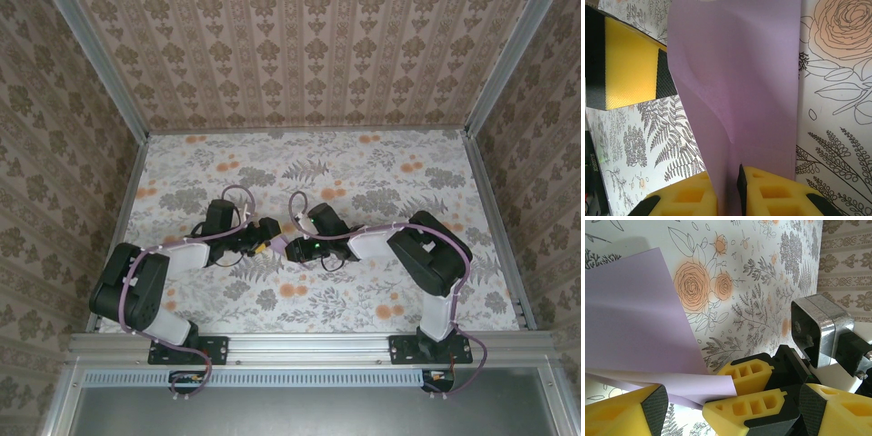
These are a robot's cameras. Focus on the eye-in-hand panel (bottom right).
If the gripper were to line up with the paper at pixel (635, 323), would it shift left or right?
left

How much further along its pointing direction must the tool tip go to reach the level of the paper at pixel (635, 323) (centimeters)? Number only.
2.6

